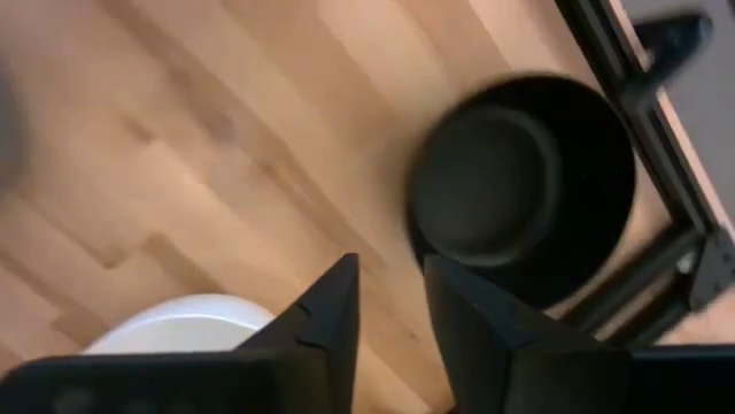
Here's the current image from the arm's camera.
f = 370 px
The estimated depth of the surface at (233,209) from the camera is 10.3 inches.
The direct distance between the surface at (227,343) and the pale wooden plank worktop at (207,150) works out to 4.9 inches.
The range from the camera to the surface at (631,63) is 10.6 inches.
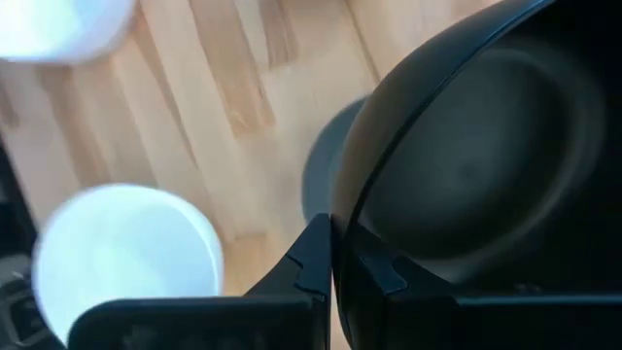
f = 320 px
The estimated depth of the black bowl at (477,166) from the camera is 5.3 inches.
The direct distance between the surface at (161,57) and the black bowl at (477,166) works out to 11.8 inches.
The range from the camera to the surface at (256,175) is 12.1 inches.
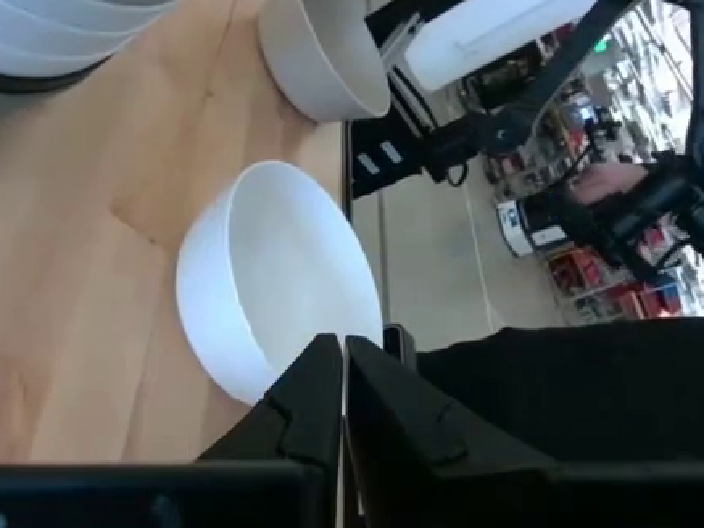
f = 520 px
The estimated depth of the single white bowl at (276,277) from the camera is 15.2 inches.
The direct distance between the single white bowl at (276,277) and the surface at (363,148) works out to 19.1 inches.
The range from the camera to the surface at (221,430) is 11.6 inches.
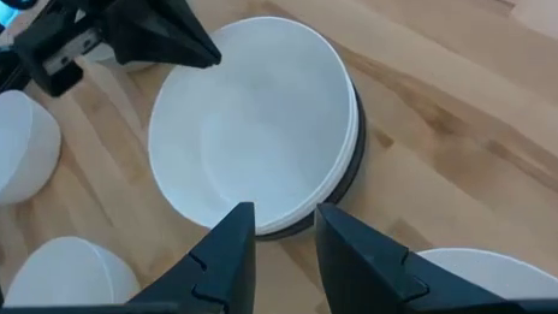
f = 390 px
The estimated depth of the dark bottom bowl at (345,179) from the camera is 10.5 inches.
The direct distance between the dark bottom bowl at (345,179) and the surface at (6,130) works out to 20.2 inches.
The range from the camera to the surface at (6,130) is 21.1 inches.
